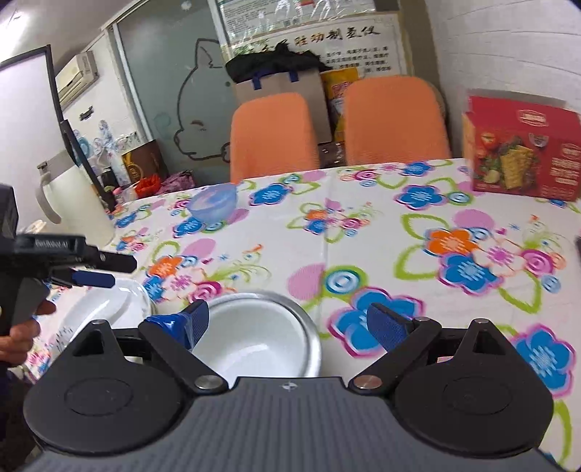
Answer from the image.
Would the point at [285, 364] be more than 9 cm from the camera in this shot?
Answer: yep
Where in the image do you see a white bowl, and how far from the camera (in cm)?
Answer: [254, 333], 23.5 cm
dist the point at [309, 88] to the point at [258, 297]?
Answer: 114.6 cm
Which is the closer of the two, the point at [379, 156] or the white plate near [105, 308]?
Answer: the white plate near [105, 308]
